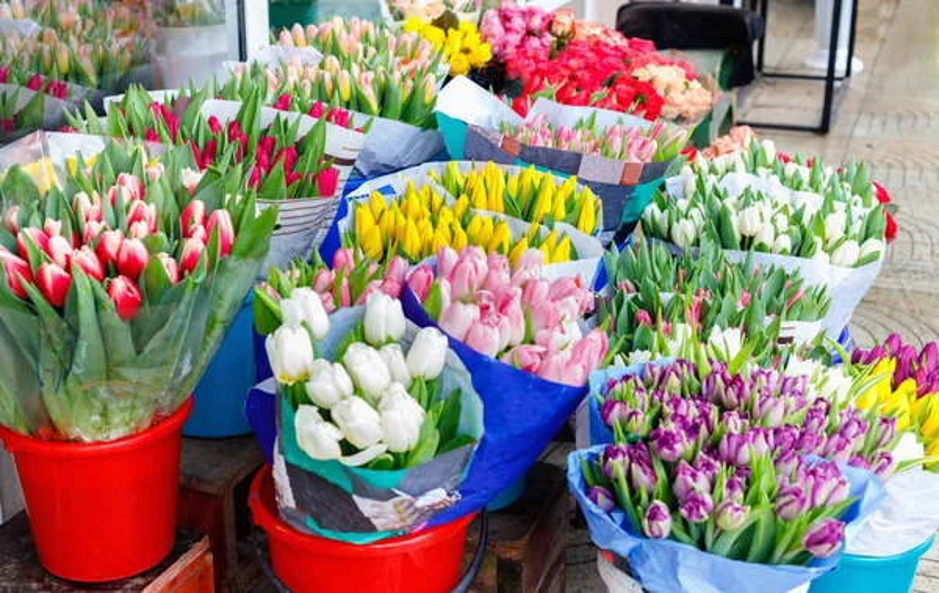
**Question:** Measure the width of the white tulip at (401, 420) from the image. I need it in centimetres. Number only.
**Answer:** 5

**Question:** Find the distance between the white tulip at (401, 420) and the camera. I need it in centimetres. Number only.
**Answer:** 194

